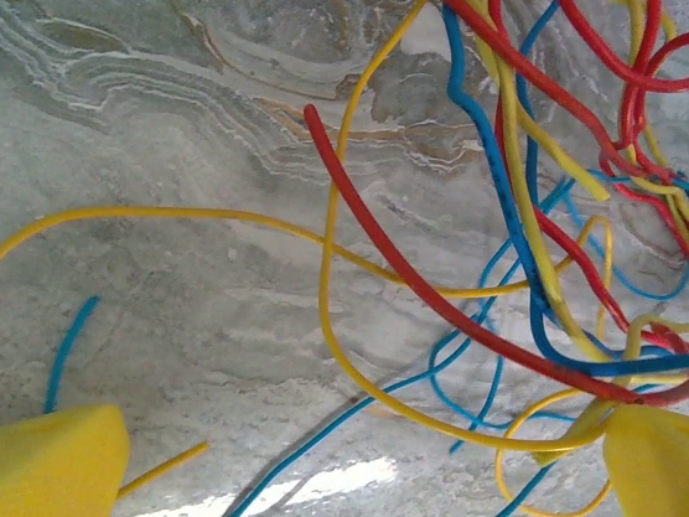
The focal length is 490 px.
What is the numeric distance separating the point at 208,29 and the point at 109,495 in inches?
4.07

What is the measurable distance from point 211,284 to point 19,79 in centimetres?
5.8

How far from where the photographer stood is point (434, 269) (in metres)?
0.148

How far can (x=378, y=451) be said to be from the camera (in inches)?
5.54

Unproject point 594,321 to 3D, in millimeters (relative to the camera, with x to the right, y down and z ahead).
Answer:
(95, 24, 182)

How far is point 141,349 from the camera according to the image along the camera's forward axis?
11.2 centimetres

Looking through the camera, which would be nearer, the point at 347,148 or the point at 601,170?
the point at 347,148

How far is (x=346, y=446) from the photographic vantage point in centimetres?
13.6

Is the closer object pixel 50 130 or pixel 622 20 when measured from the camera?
pixel 50 130

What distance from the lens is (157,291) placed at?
0.113 metres

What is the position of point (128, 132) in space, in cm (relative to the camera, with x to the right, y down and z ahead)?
(-4.9, -2.8, 11.0)

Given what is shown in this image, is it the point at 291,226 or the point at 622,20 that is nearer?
the point at 291,226

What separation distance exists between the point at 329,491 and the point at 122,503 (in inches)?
2.05

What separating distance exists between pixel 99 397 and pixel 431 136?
11.2 cm

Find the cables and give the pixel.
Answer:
[550,262]

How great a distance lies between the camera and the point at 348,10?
0.134 metres

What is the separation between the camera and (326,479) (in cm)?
13.3

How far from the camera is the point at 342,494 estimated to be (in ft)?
0.445
